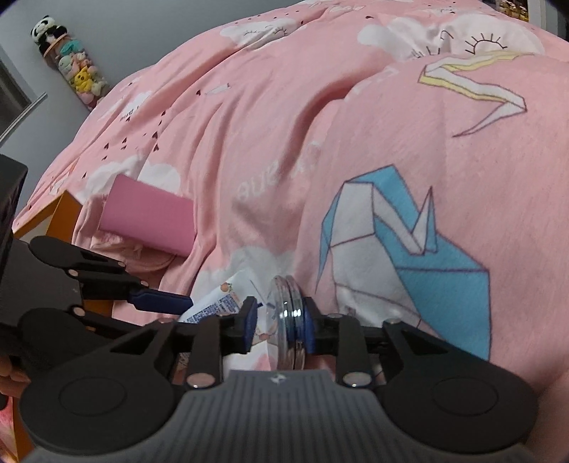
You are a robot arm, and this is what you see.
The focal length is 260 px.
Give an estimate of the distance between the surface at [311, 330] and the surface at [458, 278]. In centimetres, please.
5.5
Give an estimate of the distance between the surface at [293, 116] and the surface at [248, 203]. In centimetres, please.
7.5
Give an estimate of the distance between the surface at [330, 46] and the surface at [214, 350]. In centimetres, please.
29.8
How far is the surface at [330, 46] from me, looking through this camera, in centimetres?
22.9
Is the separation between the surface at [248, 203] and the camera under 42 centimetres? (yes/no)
Yes.
